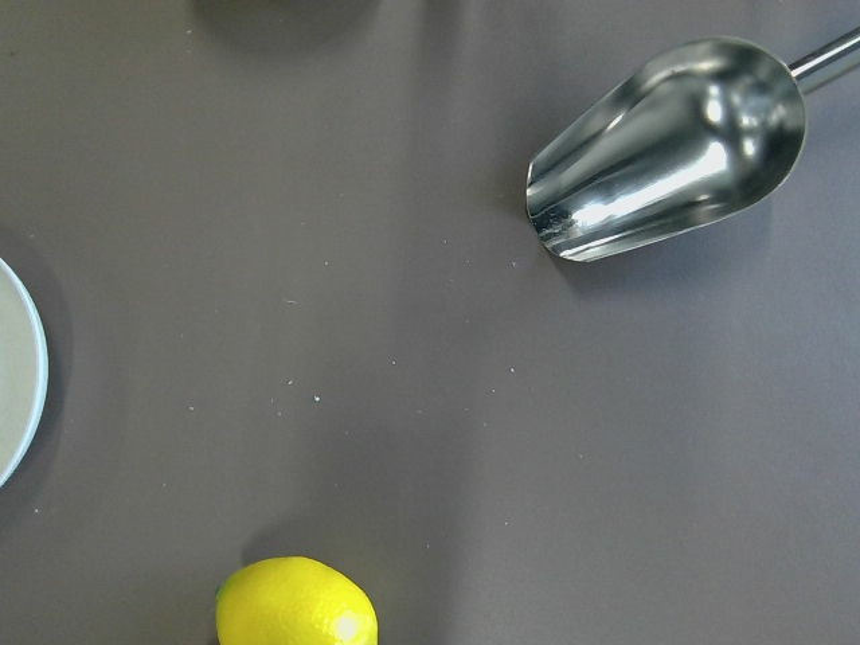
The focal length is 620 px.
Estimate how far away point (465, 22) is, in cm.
39.5
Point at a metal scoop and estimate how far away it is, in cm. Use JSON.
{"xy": [665, 151], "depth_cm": 34.3}
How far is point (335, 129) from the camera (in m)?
0.40
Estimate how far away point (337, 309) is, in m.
0.38
